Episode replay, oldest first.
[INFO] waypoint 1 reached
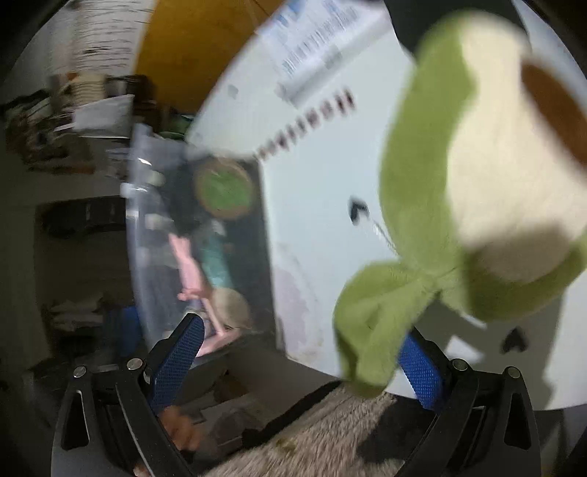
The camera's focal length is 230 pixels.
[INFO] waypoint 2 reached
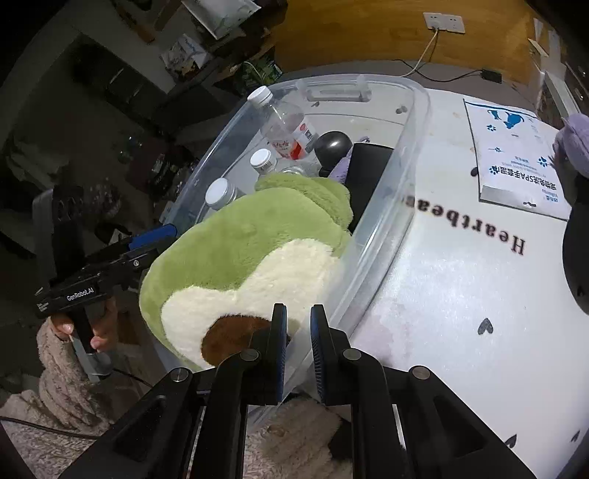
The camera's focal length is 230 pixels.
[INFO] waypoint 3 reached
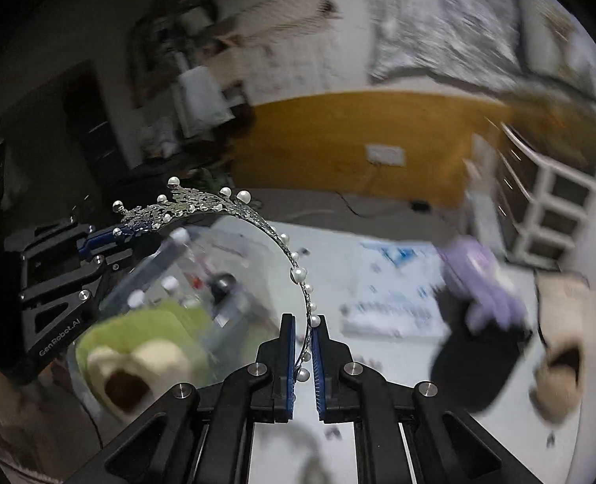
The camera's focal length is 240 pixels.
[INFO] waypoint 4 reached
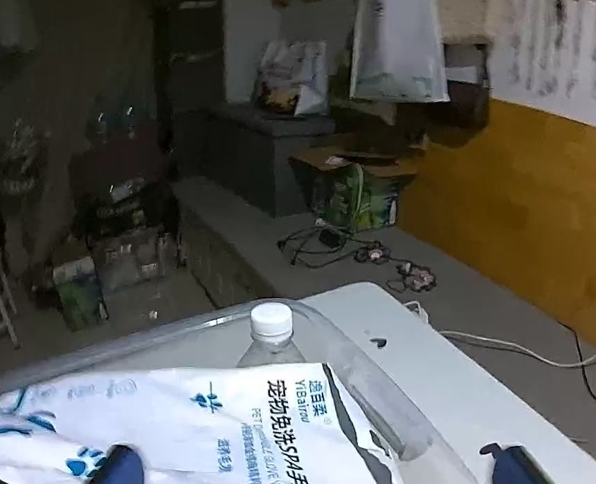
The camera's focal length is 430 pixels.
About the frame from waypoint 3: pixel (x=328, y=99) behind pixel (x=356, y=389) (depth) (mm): 882
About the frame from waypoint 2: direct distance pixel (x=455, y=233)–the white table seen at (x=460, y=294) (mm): 91
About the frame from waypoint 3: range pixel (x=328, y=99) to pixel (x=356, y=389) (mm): 1124
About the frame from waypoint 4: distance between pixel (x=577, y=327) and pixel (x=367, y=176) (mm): 790
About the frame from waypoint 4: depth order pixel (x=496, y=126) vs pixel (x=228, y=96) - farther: pixel (x=228, y=96)
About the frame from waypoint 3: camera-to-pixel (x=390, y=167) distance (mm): 1004
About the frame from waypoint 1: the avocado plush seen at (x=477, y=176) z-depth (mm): 119
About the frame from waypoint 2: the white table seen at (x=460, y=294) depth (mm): 251
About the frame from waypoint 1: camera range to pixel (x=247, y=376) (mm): 2051
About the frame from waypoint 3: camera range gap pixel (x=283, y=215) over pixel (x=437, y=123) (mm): 390
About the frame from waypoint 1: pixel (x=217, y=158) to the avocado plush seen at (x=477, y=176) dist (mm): 297
